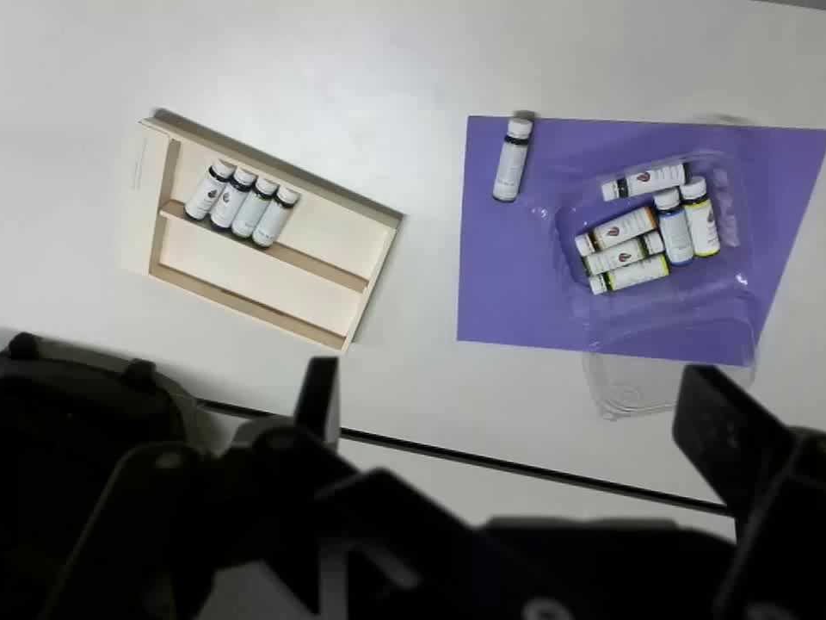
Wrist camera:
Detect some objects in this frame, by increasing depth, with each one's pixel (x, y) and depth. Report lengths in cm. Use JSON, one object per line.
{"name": "small white bottle", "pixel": [642, 182], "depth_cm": 59.6}
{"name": "small white bottle", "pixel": [699, 210], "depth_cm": 59.9}
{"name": "small white bottle", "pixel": [514, 147], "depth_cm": 60.2}
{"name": "small white bottle", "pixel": [674, 227], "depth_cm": 61.1}
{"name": "small white bottle", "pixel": [619, 230], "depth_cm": 62.2}
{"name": "small white bottle", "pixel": [631, 251], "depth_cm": 63.1}
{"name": "small white bottle", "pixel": [656, 267], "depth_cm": 63.9}
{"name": "small white bottle", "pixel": [237, 189], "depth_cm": 67.3}
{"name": "small white bottle", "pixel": [206, 194], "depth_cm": 67.8}
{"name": "small white bottle", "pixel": [276, 215], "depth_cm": 67.8}
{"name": "small white bottle", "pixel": [255, 206], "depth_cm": 67.8}
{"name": "clear plastic container", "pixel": [642, 337], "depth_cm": 70.5}
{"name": "wooden tray", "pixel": [316, 283], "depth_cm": 73.7}

